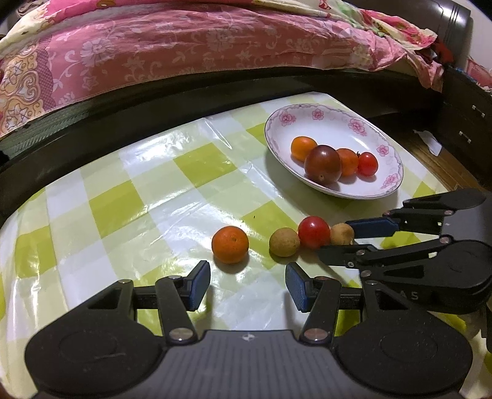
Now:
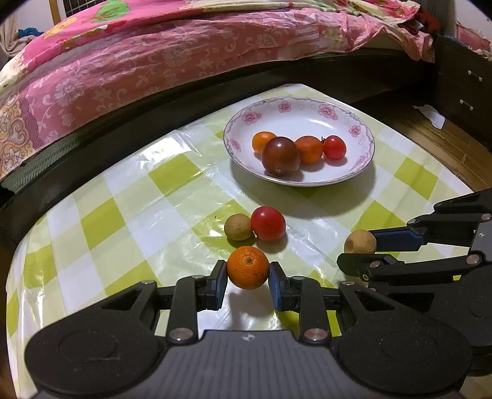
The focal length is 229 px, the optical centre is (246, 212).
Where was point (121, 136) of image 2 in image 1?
[145, 114]
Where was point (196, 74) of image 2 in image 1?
[234, 64]
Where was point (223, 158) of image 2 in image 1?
[256, 155]
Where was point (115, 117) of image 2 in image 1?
[142, 92]
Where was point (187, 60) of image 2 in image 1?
[229, 48]
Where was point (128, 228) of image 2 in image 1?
[151, 217]
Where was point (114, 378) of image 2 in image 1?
on the gripper
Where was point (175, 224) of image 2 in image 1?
[209, 220]
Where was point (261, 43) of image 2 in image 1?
[299, 47]
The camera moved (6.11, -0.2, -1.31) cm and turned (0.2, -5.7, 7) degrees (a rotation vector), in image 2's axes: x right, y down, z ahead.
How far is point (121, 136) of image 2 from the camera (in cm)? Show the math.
Match in image 1: (145, 114)
Lens distortion: too large to triangulate
Depth ≈ 28.1 cm
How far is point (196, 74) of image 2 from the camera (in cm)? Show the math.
Match in image 1: (234, 64)
Lens distortion: too large to triangulate
Depth ≈ 30.0 cm
